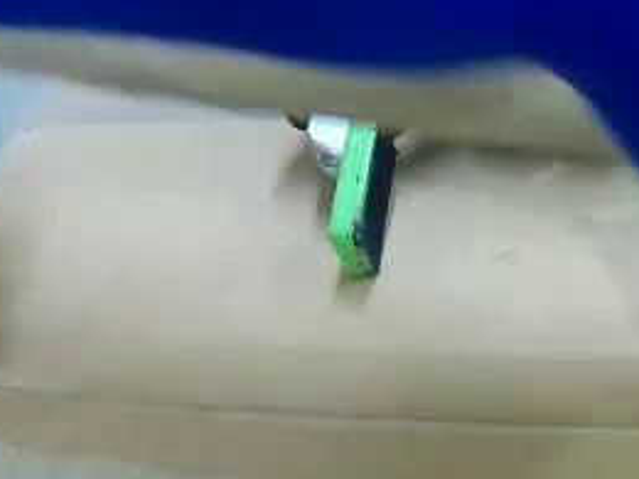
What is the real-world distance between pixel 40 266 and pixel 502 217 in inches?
5.02

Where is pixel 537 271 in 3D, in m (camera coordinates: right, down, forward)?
(0.053, 0.007, 0.212)

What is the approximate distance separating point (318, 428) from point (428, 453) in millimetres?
25

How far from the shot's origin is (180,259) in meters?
0.24

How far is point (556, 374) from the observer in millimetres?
188

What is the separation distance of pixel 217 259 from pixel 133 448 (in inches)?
2.39

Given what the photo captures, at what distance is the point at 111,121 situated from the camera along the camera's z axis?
29.4 centimetres

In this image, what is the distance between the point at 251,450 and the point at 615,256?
100 mm

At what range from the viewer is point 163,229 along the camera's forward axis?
0.810 ft

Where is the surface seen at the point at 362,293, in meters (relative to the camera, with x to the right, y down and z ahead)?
(0.010, 0.013, 0.216)

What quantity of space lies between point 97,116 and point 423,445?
0.17 m

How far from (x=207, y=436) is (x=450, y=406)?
0.175 feet

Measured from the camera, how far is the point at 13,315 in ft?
0.76

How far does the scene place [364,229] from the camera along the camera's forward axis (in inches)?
8.46

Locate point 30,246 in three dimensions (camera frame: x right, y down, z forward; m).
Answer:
(-0.084, 0.001, 0.251)

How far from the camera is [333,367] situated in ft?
0.66

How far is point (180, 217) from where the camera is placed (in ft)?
0.82

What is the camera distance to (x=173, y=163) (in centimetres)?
26.9
